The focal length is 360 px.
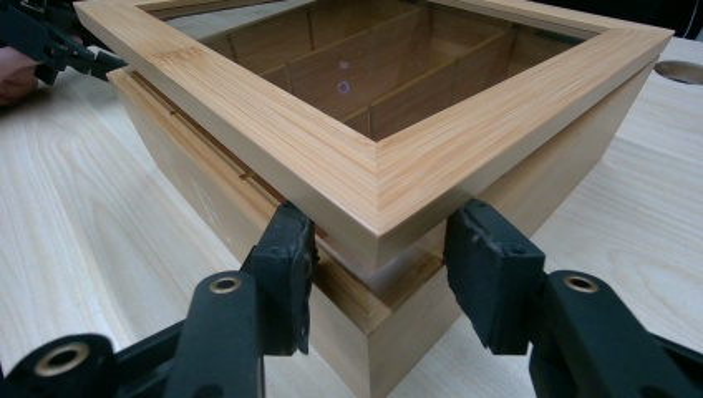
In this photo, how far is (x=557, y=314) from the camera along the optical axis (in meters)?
0.06

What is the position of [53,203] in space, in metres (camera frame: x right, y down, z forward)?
(-0.209, 0.003, 0.252)

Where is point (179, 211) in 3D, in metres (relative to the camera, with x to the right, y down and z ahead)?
(-0.113, 0.009, 0.238)

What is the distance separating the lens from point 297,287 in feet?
0.24

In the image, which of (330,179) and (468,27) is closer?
(330,179)

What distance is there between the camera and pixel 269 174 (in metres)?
0.09

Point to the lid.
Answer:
(365, 100)

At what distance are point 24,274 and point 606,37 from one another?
1.132 feet

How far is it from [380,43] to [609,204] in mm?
186

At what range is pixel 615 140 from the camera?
266mm

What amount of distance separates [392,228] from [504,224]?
0.089 feet

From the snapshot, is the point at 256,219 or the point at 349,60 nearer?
the point at 256,219

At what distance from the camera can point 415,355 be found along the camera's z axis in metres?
0.15

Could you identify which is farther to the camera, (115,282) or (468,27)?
(468,27)

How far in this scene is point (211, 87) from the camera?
117 millimetres

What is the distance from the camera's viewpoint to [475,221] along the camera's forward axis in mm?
80

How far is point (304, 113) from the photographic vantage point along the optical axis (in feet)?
0.33

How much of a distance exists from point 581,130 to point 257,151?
147 millimetres
